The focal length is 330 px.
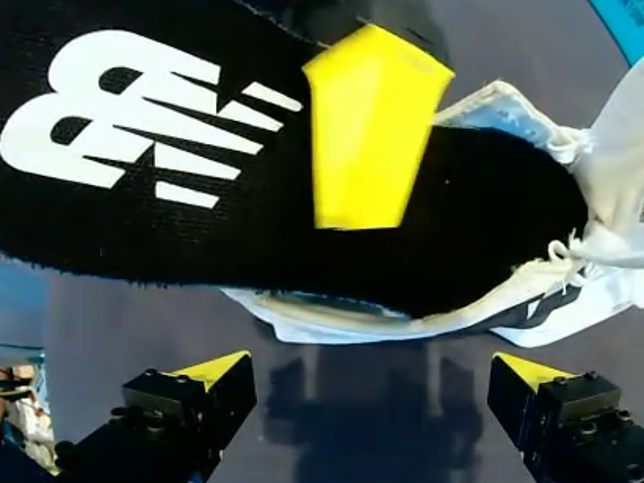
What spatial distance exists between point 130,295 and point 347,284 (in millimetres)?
225

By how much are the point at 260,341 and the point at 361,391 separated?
0.233 ft

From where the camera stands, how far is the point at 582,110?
20.9cm

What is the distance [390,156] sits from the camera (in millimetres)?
62

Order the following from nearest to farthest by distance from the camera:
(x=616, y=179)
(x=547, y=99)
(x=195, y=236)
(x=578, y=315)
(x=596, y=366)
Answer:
(x=195, y=236), (x=616, y=179), (x=578, y=315), (x=596, y=366), (x=547, y=99)

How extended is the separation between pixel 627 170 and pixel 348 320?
118 millimetres

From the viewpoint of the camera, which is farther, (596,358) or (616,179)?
(596,358)

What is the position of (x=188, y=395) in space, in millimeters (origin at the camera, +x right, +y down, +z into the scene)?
(-33, 37, 69)

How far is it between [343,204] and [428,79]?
3.1 centimetres

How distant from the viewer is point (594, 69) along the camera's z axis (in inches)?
8.58

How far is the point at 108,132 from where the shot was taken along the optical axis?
43mm

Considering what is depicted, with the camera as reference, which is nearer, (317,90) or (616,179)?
(317,90)

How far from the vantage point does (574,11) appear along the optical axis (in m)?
0.243

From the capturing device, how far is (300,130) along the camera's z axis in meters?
0.064

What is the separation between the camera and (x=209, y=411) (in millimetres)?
76

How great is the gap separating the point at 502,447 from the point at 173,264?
219 millimetres

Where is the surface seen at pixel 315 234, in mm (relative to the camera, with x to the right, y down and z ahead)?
(-1, -1, 69)

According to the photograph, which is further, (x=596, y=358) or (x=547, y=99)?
(x=547, y=99)

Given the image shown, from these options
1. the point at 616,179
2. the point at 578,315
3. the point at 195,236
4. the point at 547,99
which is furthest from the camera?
the point at 547,99

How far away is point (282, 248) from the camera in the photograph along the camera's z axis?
0.065 metres

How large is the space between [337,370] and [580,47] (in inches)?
15.52

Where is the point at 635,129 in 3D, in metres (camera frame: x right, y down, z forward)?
(0.106, -0.040, 0.070)

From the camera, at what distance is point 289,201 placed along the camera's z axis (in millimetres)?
65
